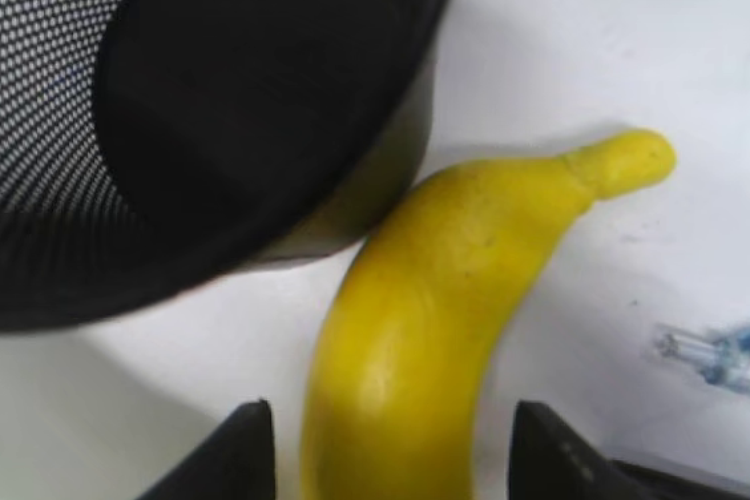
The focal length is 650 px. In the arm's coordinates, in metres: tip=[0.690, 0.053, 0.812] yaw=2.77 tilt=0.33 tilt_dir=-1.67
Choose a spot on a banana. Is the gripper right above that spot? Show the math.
Banana: pixel (418, 351)
Spot straight below the gripper: (391, 465)
Gap right in the image ≈ 0.005 m
Gap up in the image ≈ 0.020 m
Image right, in the arm's axes = (cos(yaw), sin(yaw)) = (cos(2.77), sin(2.77)) = (-0.932, 0.363)
Image up, in the arm's axes = (-sin(yaw), cos(yaw)) = (-0.363, -0.932)
Move = gap right · image right + gap up · image up = 0.005 · (-0.932, 0.363) + 0.020 · (-0.363, -0.932) = (-0.012, -0.017) m
Target = tip + move = (0.690, 0.053) + (-0.012, -0.017) = (0.678, 0.036) m
Distance to move = √((-0.012)² + (-0.017)²) = 0.021 m
Lined up (within 0.02 m)? 0.021 ≥ 0.02, so no
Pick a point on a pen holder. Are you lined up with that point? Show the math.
Pen holder: pixel (152, 124)
Spot straight below the gripper: (391, 465)
Gap right in the image ≈ -0.057 m
Gap up in the image ≈ 0.067 m
Image right, in the arm's axes = (cos(yaw), sin(yaw)) = (cos(2.77), sin(2.77)) = (-0.932, 0.363)
Image up, in the arm's axes = (-sin(yaw), cos(yaw)) = (-0.363, -0.932)
Move = gap right · image right + gap up · image up = -0.057 · (-0.932, 0.363) + 0.067 · (-0.363, -0.932) = (0.029, -0.083) m
Target = tip + move = (0.690, 0.053) + (0.029, -0.083) = (0.719, -0.030) m
Distance to move = √(0.029² + (-0.083)²) = 0.088 m
Lined up (within 0.02 m)? 0.088 ≥ 0.02, so no
